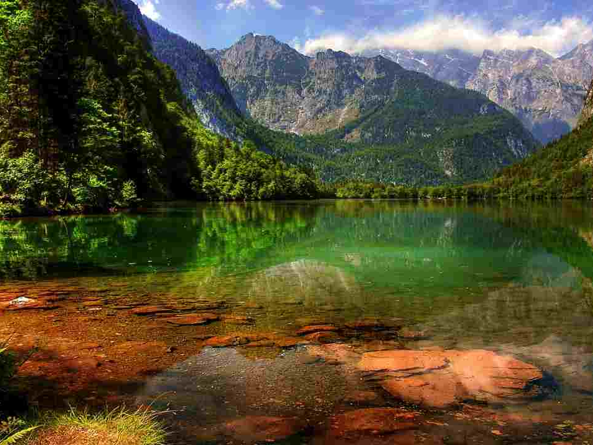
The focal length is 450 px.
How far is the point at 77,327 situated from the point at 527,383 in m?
11.4

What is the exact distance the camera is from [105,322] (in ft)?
43.4

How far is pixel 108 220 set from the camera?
54.6 meters

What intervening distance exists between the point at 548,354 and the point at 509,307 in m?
5.48

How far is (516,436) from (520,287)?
15.1 metres

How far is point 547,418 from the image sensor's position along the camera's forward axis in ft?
25.4

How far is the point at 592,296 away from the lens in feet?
60.2

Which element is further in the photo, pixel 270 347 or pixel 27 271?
pixel 27 271

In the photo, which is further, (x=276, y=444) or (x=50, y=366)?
(x=50, y=366)

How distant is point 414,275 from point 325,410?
53.0 ft

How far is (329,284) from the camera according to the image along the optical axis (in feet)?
66.6

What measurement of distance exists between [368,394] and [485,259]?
919 inches

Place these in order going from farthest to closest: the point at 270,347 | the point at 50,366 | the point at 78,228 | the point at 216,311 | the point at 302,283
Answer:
the point at 78,228
the point at 302,283
the point at 216,311
the point at 270,347
the point at 50,366

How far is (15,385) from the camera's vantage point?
7.83 m

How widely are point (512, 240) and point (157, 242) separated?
30.6m

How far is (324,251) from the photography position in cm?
3241

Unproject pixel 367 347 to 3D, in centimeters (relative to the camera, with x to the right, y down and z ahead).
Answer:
(185, 323, 1161)

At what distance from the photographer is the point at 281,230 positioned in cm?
4887

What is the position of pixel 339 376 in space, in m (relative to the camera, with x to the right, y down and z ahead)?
(0.90, 3.23, 9.37)

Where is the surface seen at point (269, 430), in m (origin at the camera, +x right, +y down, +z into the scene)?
(-0.43, 3.26, 7.01)

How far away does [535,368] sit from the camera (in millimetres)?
10101

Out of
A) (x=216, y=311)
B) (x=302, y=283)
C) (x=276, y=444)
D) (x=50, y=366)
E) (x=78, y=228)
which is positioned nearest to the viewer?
(x=276, y=444)

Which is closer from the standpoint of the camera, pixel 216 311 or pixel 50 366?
pixel 50 366
